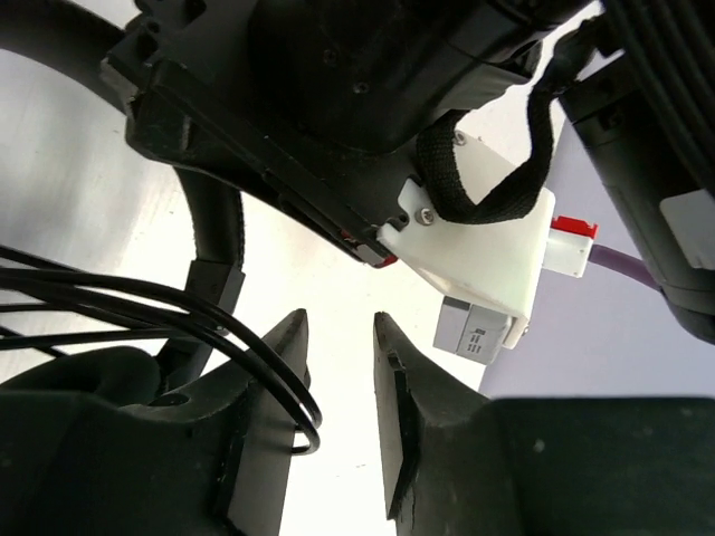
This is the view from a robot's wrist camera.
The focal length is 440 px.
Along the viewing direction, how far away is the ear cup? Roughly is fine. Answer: 15 cm
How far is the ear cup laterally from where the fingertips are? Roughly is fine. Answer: Left 8 cm
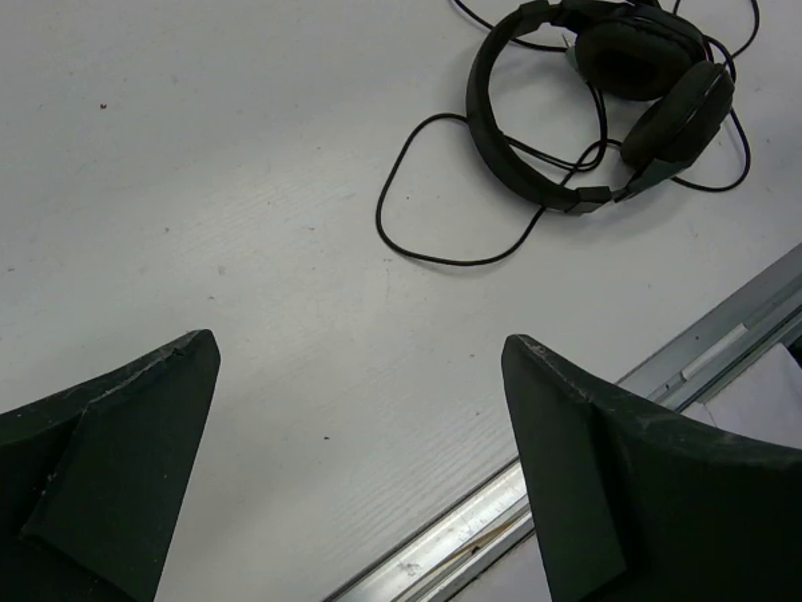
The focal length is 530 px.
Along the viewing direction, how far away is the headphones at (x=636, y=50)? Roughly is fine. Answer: 38 cm
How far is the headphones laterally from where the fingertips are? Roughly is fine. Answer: Right 19 cm
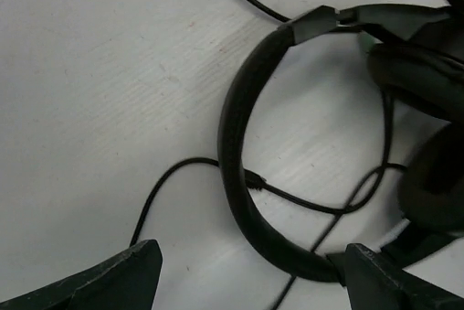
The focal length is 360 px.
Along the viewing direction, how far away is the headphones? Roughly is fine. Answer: 18 cm
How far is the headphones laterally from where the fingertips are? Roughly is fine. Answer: Right 9 cm
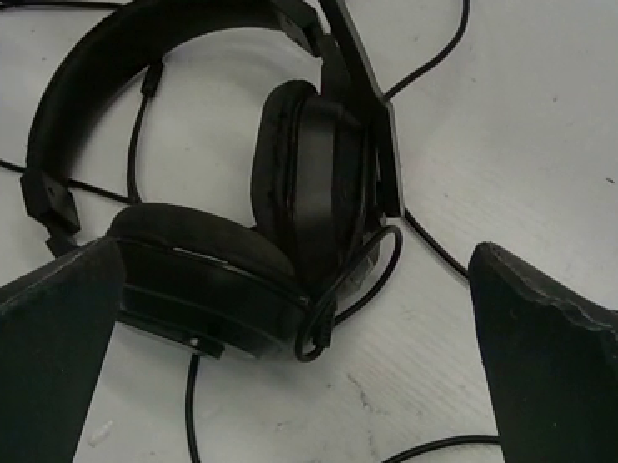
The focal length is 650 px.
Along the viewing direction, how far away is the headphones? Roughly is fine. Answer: 23 cm
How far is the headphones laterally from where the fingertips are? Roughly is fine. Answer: Left 3 cm
